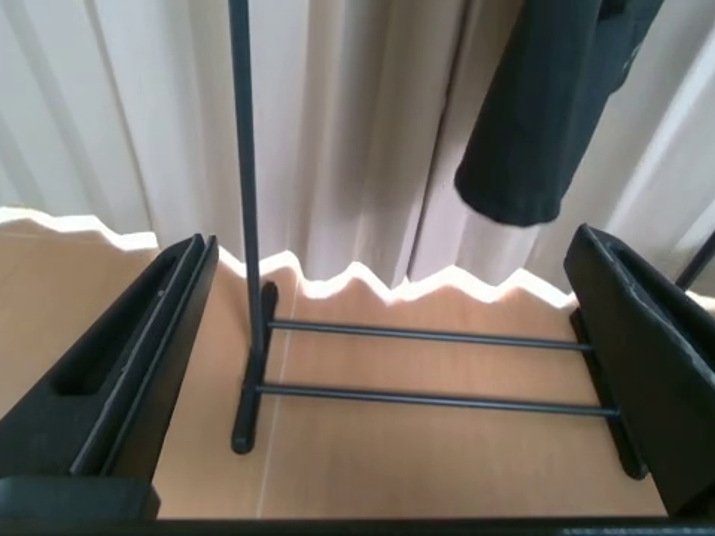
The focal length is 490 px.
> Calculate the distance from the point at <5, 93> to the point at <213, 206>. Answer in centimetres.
46.4 cm
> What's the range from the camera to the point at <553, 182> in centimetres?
45.7 cm
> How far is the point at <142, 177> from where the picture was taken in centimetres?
107.3 cm
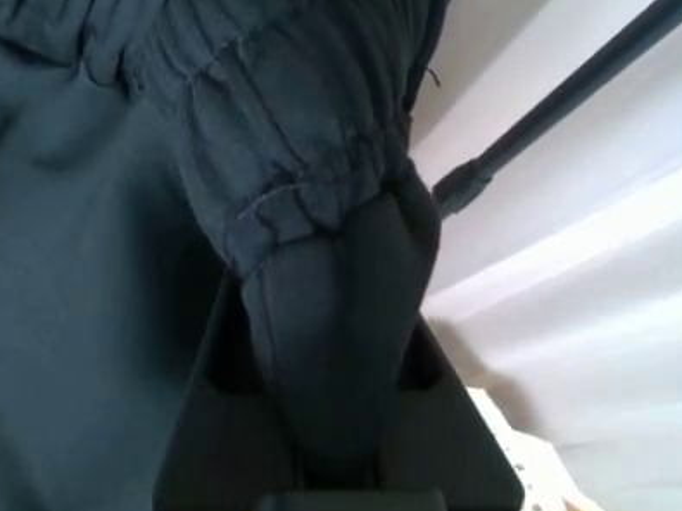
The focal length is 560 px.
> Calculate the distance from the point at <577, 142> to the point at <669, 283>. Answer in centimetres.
24.2 cm
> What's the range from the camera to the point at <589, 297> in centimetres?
94.1 cm
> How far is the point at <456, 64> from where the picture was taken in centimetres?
76.2 cm
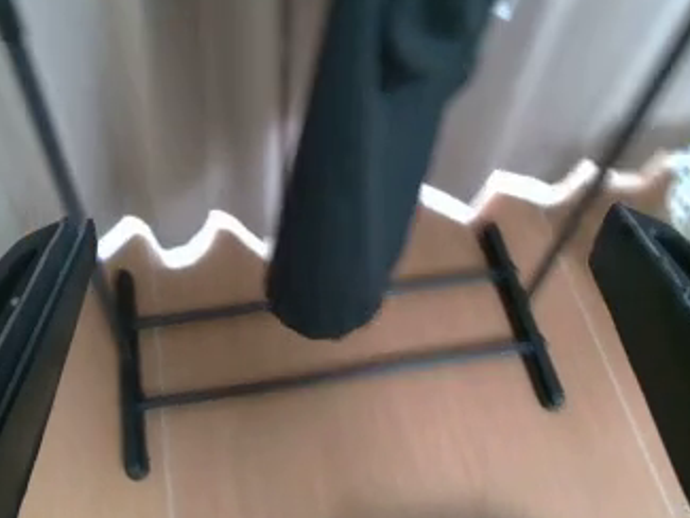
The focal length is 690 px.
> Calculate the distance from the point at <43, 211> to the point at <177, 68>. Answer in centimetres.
43.5 cm
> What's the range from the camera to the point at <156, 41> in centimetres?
98.7 cm
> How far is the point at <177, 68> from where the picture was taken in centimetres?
105.2 cm
